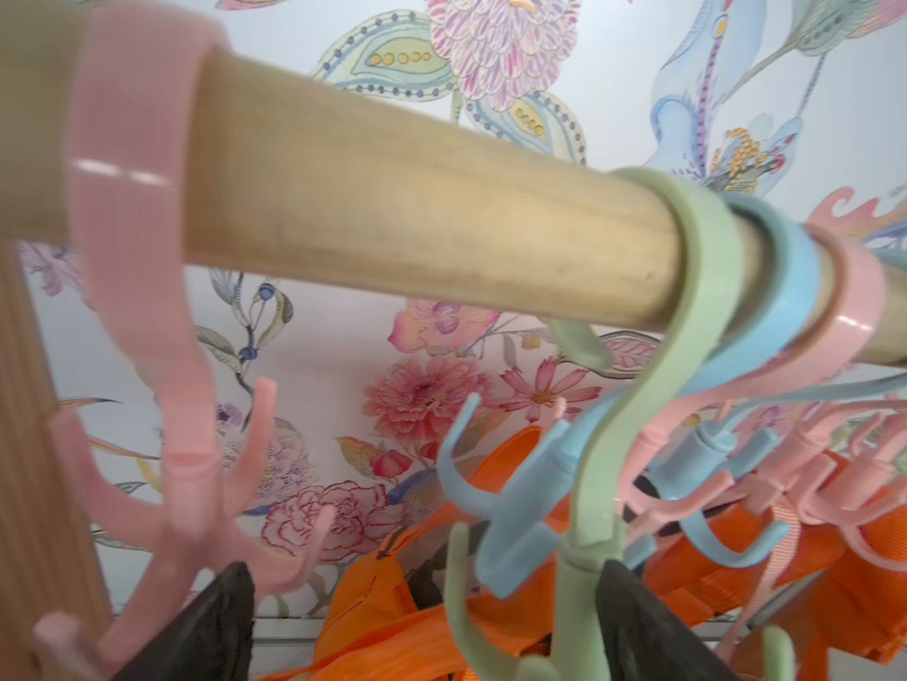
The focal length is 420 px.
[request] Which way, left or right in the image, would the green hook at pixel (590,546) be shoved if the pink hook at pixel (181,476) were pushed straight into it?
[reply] right
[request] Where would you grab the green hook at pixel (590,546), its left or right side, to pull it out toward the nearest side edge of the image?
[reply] right
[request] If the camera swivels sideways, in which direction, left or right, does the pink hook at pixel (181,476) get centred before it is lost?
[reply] left
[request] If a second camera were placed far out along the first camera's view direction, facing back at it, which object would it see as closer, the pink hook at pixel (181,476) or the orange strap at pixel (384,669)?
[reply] the orange strap
